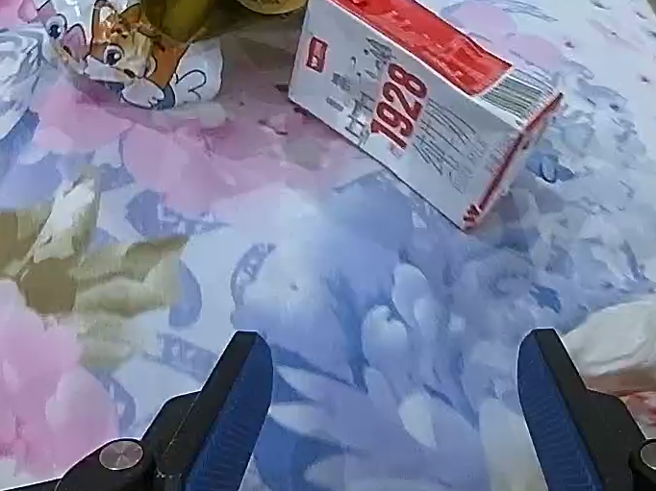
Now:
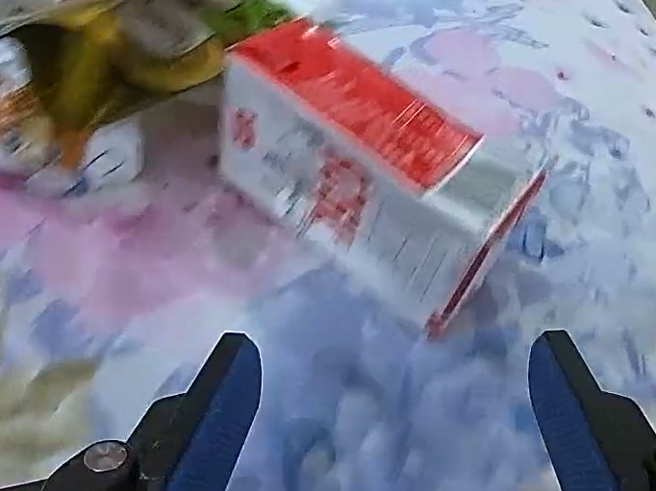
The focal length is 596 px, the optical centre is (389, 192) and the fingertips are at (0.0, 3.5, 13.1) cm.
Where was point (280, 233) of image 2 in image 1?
[342, 144]
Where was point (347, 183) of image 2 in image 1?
[403, 98]
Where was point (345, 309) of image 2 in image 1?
[398, 203]
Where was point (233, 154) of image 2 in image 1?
[304, 77]
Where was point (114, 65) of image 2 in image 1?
out of view
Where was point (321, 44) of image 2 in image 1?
out of view
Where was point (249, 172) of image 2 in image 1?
[317, 93]
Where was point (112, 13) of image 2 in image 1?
out of view
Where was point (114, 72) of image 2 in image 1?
out of view
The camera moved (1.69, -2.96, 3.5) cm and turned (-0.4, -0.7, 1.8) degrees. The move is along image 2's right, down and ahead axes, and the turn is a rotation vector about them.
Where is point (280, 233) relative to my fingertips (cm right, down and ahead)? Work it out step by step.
In image 1: (342, 144)
Lens distortion: small
Corrected for the turn = (342, 144) rotated by (0.4, 0.7, -1.8) degrees = (348, 141)
Parallax in y = 141 - 233 = -92 px
Pixels from centre = 141 - 192 = -51 px
Depth = (focal length · move down - pixels from centre · move ahead) / parallax = (596 · (-2.96) - (-51) · 3.5) / (-92) = (-1764.16 - (-178.5)) / (-92) = -1585.66 / (-92) = 17.2 cm
Right of the camera = (x - centre x) · depth / focal length = (280 - 389) · 17.2 / 596 = -3.1 cm
Down from the camera = (y - centre y) · depth / focal length = (233 - 192) · 17.2 / 596 = 1.2 cm
Offset = (right, down, depth) - fingertips = (-3.1, 1.2, 17.2) - (0.0, 3.5, 13.1) = (-3.1, -2.3, 4.1) cm
Would closing now pinch that exact spot? no
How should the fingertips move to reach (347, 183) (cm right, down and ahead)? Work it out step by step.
In image 1: (403, 98)
Lens distortion: small
Corrected for the turn = (403, 98) rotated by (0.4, 0.7, -1.8) degrees = (407, 93)
Parallax in y = 93 - 183 = -90 px
Pixels from centre = 93 - 192 = -99 px
Depth = (focal length · move down - pixels from centre · move ahead) / parallax = (596 · (-2.96) - (-99) · 3.5) / (-90) = (-1764.16 - (-346.5)) / (-90) = -1417.66 / (-90) = 15.8 cm
Right of the camera = (x - centre x) · depth / focal length = (347 - 389) · 15.8 / 596 = -1.1 cm
Down from the camera = (y - centre y) · depth / focal length = (183 - 192) · 15.8 / 596 = -0.2 cm
Offset = (right, down, depth) - fingertips = (-1.1, -0.2, 15.8) - (0.0, 3.5, 13.1) = (-1.1, -3.7, 2.7) cm
Would closing now pinch that exact spot? no
